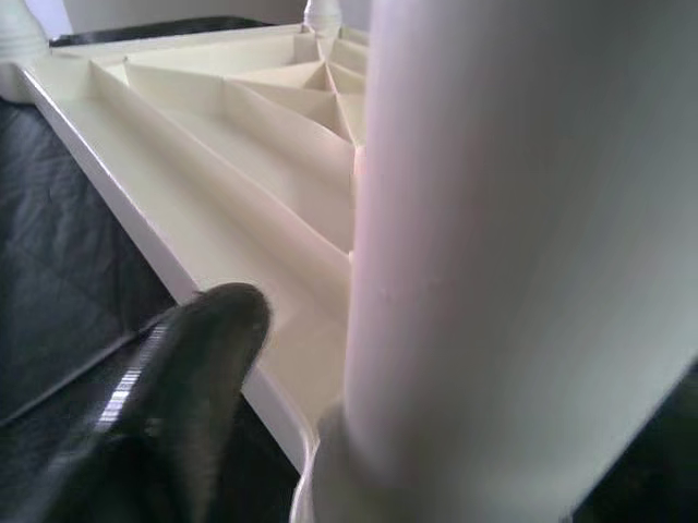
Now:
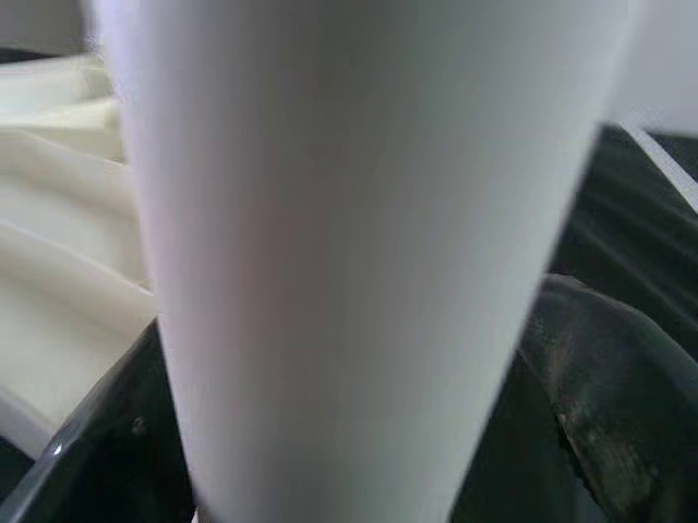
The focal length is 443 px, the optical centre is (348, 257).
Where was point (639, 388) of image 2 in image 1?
out of view
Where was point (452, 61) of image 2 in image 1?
out of view
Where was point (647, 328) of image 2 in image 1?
on the gripper
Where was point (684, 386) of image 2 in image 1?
out of view
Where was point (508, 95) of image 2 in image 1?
out of view
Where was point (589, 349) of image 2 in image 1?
out of view
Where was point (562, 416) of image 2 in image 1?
on the gripper
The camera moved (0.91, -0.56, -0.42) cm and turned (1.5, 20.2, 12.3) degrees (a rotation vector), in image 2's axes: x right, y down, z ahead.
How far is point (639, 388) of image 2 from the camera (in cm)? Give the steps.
Match in image 1: out of view, so can't triangulate
Depth ≈ 6.1 cm
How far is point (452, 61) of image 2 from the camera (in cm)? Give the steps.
Match in image 1: out of view, so can't triangulate
Depth ≈ 4.1 cm
